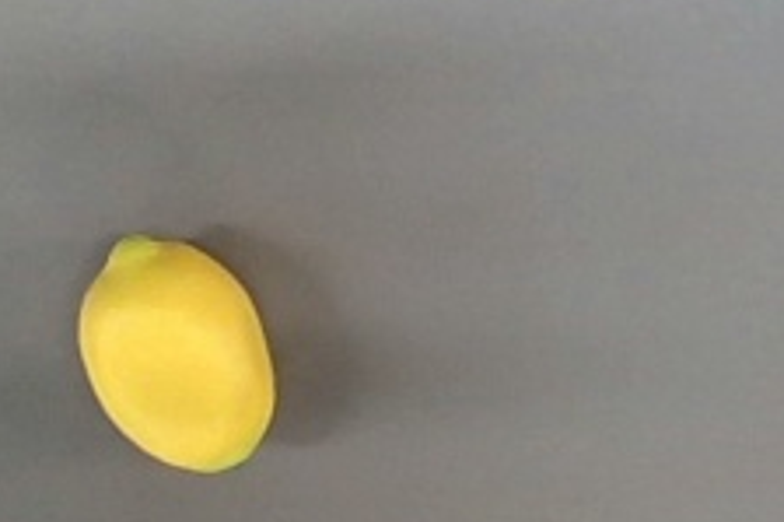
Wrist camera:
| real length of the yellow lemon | 90 millimeters |
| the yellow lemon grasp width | 62 millimeters |
